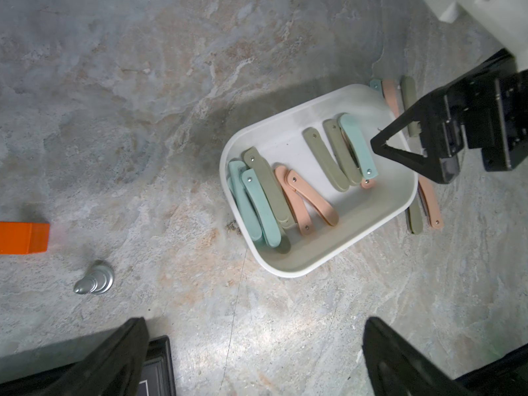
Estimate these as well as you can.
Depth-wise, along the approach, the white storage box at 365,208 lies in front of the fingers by 22.3 cm.
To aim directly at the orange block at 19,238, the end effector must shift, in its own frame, down.
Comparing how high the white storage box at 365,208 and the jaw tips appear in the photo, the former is higher.
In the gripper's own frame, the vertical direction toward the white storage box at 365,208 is down.
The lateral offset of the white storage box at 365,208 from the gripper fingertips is 16.6 cm right.
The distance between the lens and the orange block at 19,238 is 21.3 cm.
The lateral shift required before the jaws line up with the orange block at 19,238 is 22.3 cm left.
